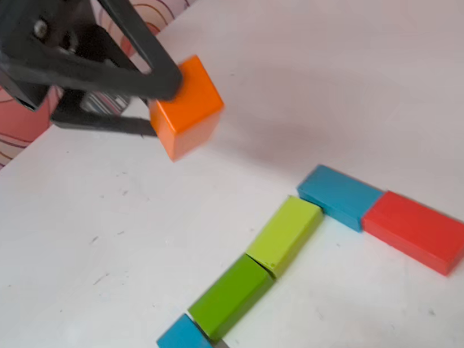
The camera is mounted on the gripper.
How long is the green block located at [243, 284] in actual size? Estimated 2.4 inches.
Quick check: width of the green block located at [243, 284]? About 1.2 inches across.
Of the small orange block located at [187, 117] and the green block located at [243, 284], which one is farther from the camera? Probably the green block.
What's the 3D distance the small orange block located at [187, 117] to the green block located at [243, 284]? approx 5.2 inches
